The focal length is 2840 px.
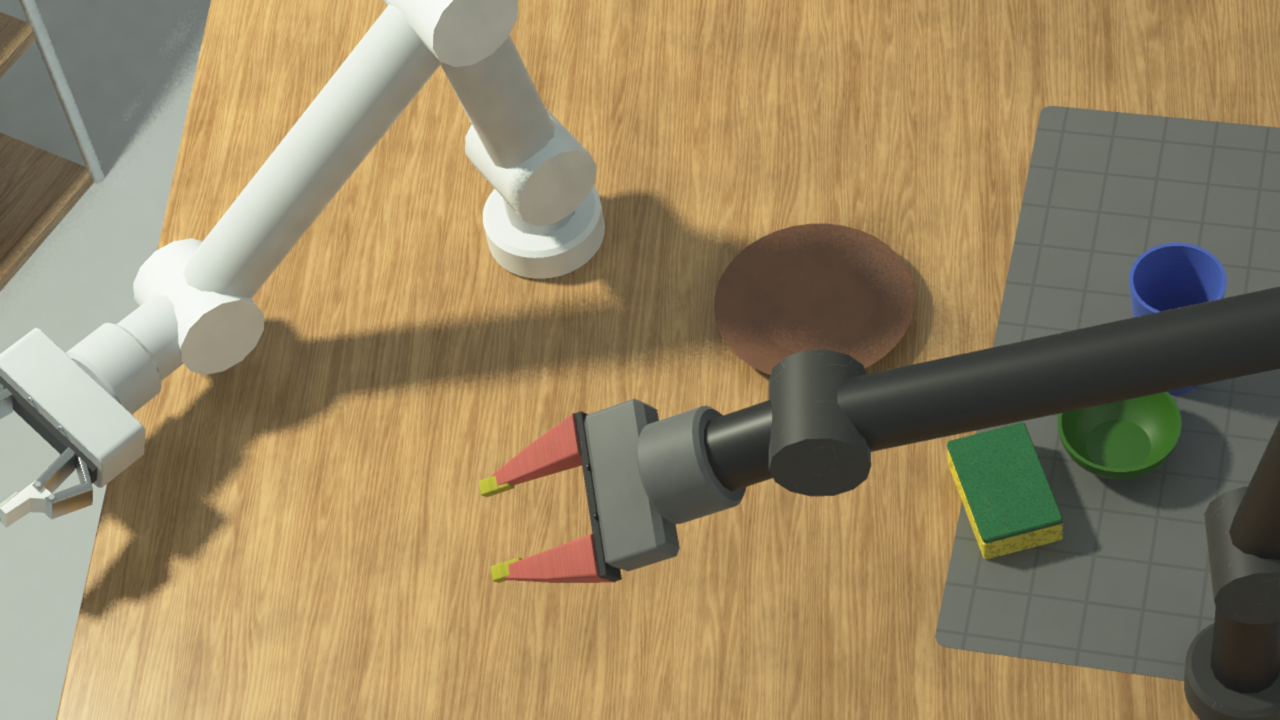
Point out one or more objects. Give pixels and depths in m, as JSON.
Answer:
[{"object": "sponge", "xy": [1004, 490], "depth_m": 2.122}, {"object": "plate", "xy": [814, 296], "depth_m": 2.286}]

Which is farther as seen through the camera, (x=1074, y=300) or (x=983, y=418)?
(x=1074, y=300)

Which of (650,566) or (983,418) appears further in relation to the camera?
(650,566)

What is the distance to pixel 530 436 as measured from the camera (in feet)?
7.342

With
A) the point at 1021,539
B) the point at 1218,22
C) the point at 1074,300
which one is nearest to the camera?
the point at 1021,539

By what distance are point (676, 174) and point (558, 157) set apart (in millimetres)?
176

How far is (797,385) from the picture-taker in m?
1.770

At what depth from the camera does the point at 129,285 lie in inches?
143.36

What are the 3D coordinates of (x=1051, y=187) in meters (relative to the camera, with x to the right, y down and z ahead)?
(0.338, -0.142, 2.332)

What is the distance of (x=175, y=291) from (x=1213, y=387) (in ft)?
2.664

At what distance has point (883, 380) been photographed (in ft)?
5.760

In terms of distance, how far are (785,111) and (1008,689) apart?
0.596m

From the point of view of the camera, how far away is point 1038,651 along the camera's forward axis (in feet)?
6.783

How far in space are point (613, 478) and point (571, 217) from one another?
1.723 feet

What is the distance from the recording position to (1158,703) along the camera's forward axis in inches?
79.96

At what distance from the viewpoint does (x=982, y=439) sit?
215.3cm

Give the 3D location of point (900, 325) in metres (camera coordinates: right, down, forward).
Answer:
(0.206, -0.027, 2.245)

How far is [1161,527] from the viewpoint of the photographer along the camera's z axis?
6.956 feet
